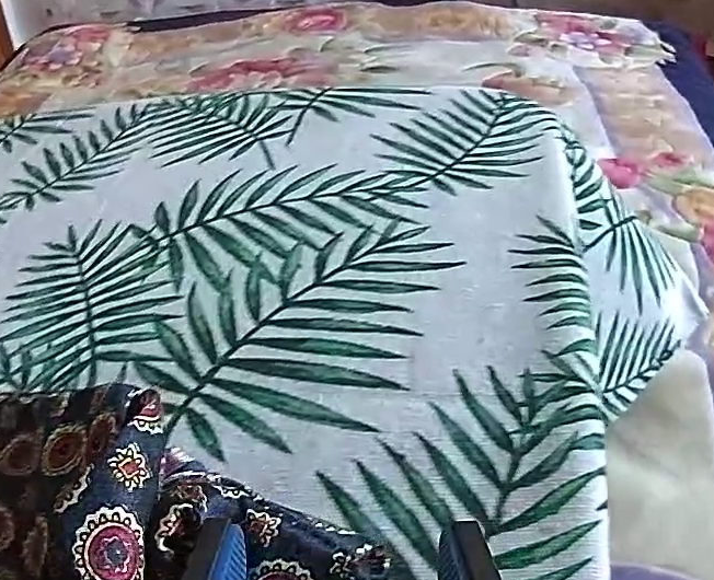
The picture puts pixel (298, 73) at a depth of 44.6 inches.
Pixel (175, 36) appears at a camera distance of 54.1 inches.
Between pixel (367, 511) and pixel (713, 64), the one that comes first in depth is pixel (367, 511).
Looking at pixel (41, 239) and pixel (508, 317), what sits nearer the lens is pixel (508, 317).
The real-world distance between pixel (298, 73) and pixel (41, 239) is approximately 36.9 inches.
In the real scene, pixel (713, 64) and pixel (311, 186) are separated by 74.7 inches, point to point.
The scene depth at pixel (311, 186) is 10.4 inches.
